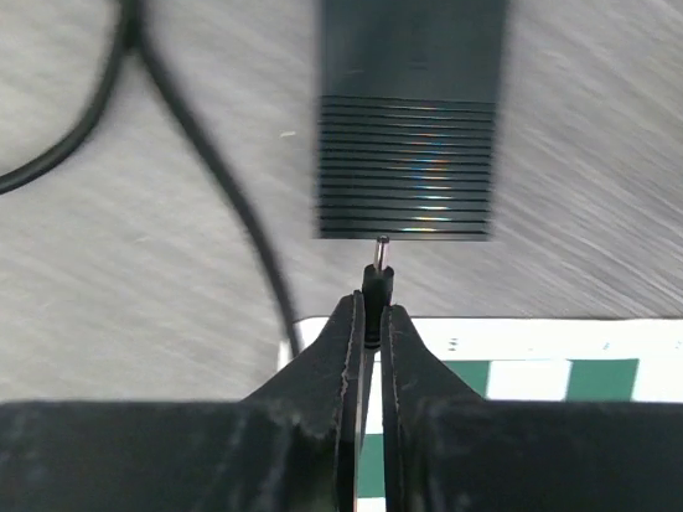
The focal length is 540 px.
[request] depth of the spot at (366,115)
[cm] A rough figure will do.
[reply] roughly 18cm
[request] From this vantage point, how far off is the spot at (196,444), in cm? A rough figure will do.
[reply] roughly 3cm
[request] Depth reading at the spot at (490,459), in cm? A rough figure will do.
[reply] roughly 3cm
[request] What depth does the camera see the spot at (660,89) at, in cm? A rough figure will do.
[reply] roughly 21cm
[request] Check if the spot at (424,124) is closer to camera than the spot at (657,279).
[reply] yes
